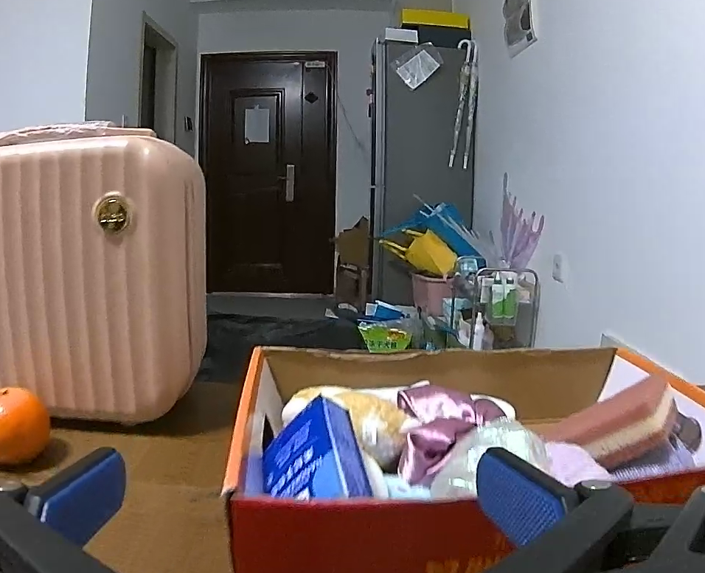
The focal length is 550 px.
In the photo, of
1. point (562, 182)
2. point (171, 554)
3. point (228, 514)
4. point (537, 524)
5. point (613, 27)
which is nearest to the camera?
point (537, 524)

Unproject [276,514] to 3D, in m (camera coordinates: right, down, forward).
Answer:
(-0.030, 0.095, 0.214)

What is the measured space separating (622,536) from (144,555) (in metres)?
0.27

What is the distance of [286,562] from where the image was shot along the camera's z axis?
0.22 meters

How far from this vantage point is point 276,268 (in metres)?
4.79

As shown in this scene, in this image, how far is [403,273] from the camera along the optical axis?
2.96 metres

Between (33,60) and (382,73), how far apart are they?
1.84 m

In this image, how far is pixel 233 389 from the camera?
53.3 cm

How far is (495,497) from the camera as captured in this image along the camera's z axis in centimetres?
12.9

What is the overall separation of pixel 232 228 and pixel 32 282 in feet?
14.55

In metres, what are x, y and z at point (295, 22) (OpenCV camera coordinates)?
(-0.451, -2.285, 4.366)

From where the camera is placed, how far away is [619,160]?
139.1 centimetres

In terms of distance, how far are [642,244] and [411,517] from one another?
4.259 feet

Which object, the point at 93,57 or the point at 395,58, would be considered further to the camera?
the point at 395,58

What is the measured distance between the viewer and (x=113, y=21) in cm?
255.9

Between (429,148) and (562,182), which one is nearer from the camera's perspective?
(562,182)

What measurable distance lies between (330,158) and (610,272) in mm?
3489

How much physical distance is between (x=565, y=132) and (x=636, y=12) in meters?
0.58

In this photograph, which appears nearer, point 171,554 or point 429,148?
point 171,554

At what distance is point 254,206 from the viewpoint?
4695 mm

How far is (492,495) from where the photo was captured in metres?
0.13

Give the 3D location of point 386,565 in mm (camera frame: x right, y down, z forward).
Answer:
(18, 125, 226)

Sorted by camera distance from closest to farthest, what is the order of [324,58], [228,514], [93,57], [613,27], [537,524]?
[537,524], [228,514], [613,27], [93,57], [324,58]
